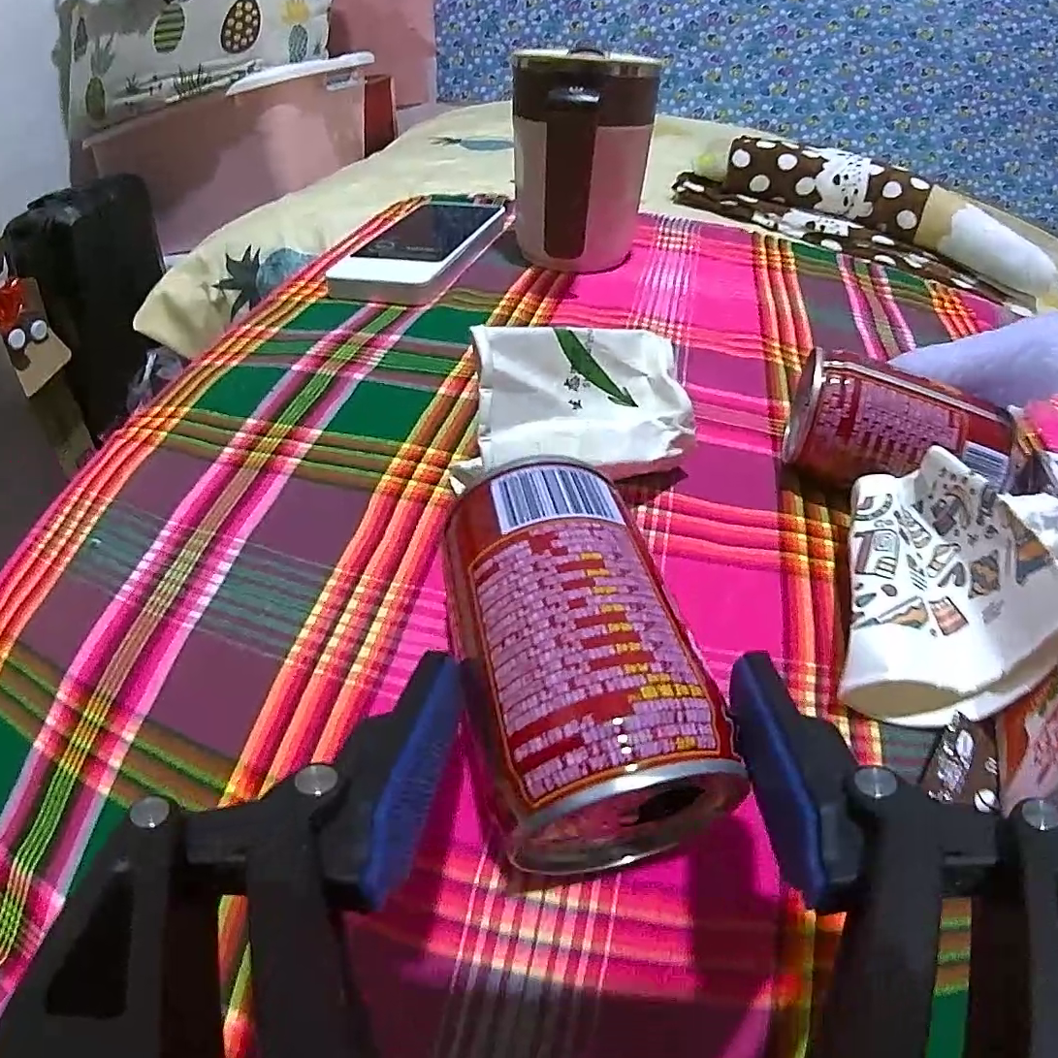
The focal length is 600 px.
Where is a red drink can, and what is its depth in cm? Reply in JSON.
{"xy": [598, 715], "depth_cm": 9.3}
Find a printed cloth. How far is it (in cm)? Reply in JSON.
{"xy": [232, 588], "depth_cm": 16.6}
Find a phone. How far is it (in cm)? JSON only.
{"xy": [409, 264], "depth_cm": 31.0}
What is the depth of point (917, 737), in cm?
15.0
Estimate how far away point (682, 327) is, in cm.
30.3
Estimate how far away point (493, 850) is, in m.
0.123
